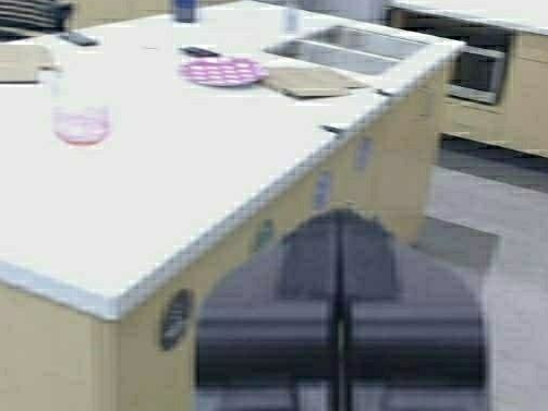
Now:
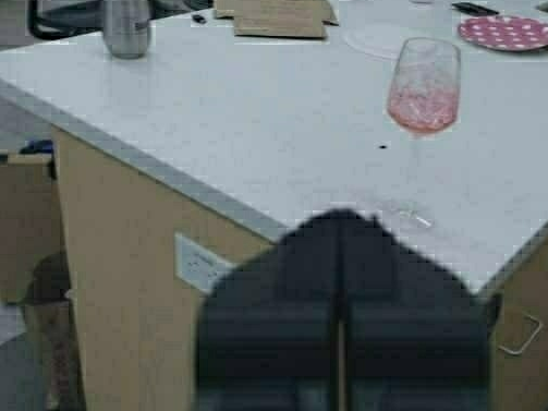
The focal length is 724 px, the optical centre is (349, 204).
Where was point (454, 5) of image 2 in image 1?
[183, 50]
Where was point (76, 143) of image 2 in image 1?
out of view
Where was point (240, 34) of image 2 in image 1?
out of view
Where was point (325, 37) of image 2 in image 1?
[37, 81]
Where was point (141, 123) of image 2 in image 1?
out of view
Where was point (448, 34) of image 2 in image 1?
[167, 74]
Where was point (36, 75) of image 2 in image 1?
out of view
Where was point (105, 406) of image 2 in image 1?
out of view
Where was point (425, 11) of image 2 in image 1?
[150, 55]
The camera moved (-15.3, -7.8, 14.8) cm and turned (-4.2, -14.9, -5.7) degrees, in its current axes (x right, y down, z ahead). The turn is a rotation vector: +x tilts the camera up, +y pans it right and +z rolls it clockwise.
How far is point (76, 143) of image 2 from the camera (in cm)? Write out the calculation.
Match in image 1: out of view, so can't triangulate
Depth by eye ≈ 104.9 cm
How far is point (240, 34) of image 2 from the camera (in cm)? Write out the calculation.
Match in image 1: out of view, so can't triangulate
Depth by eye ≈ 137.9 cm
